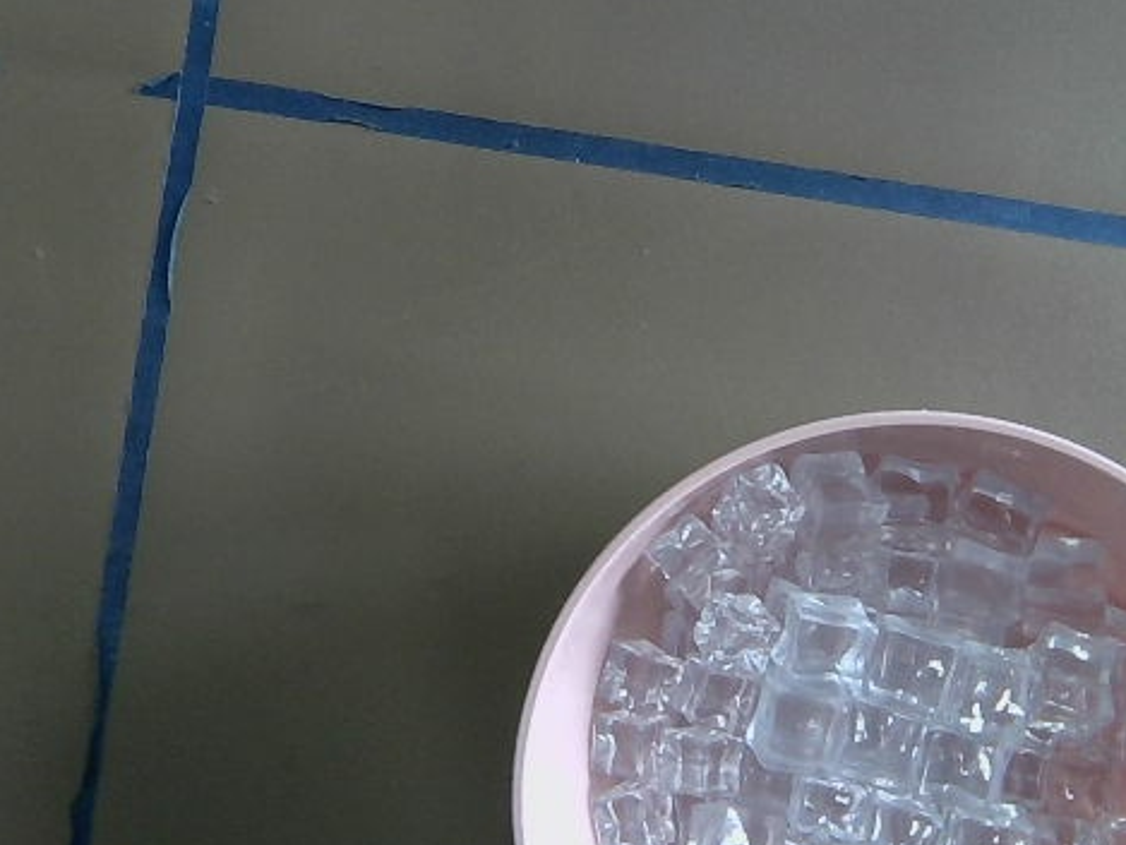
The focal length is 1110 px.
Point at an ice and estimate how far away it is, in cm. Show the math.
Position in the image: (635, 814)
Endpoints: (594, 824), (673, 815)
Span in the image = sqrt((673 - 594)**2 + (824 - 815)**2) = 80 px
Actual span ~ 2.4 cm
Depth = focal length * actual span / span in the image = 1110 * 2.4 / 80 = 33.3 cm
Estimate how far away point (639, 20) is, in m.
0.372
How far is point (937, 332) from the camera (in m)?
0.368
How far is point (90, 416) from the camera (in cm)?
39.1
